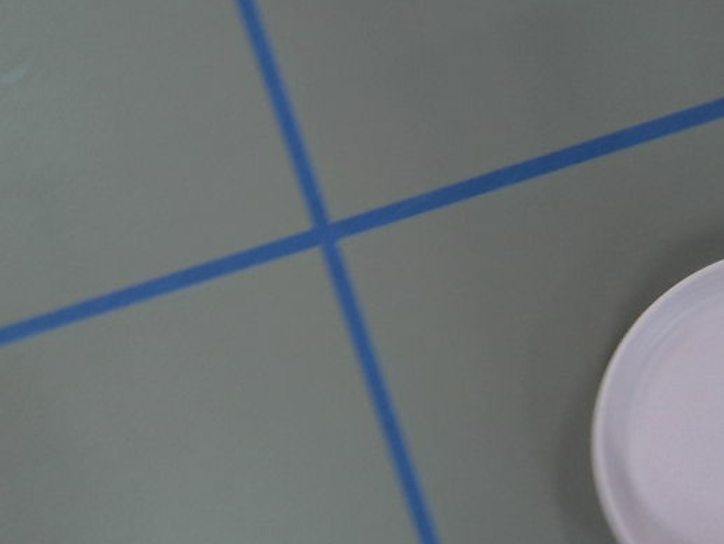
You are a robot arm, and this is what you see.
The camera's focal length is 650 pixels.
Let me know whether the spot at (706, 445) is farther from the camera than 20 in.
nope
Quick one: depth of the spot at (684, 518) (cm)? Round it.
Depth: 34 cm.
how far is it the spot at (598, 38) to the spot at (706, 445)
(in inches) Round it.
Estimated: 9 in.
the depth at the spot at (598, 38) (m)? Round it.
I'd estimate 0.35 m.
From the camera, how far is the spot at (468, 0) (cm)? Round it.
Roughly 35 cm from the viewpoint.
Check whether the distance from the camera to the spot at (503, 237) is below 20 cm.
nope
